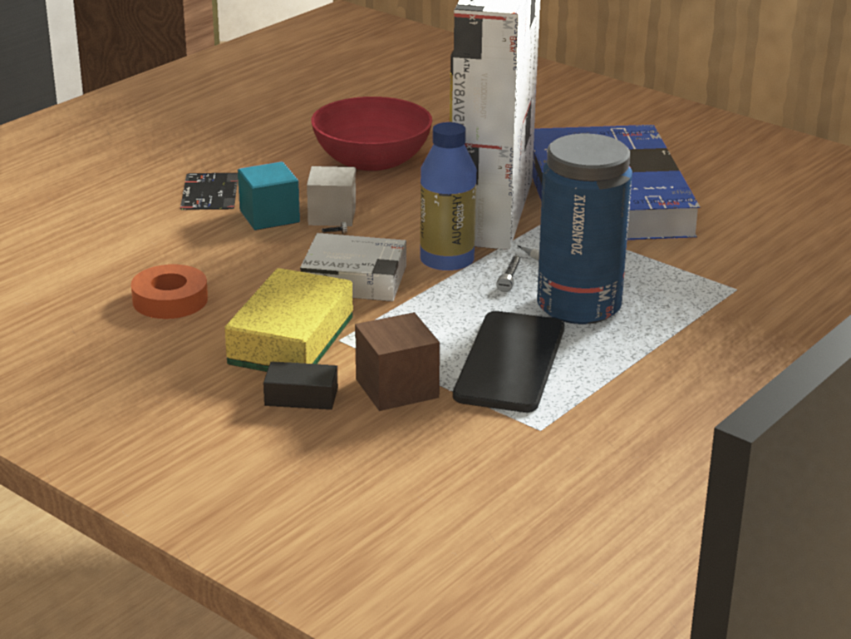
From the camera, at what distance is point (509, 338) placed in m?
1.39

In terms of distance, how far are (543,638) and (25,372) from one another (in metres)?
0.53

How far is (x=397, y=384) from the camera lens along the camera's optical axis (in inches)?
51.22

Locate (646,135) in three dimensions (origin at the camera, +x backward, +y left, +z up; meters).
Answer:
(-1.710, -0.232, 0.193)

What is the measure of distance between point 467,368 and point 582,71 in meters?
0.71

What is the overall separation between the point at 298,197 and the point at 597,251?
1.112 feet

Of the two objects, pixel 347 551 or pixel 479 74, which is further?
pixel 479 74

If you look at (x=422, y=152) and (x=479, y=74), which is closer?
(x=479, y=74)

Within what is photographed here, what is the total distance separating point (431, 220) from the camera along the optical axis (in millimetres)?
1495

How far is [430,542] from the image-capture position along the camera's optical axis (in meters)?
1.16

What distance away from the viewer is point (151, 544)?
115.6 cm

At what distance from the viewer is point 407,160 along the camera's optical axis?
1.70 m

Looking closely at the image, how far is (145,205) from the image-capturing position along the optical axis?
163.0 cm

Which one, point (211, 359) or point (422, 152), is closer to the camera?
point (211, 359)

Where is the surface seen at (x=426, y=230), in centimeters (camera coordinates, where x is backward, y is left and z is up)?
(-150.5, -0.1, 8.3)

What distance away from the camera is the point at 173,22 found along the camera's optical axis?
3.33 m

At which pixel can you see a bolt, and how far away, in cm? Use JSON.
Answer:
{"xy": [507, 278], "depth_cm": 147.2}

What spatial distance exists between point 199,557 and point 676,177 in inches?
27.49
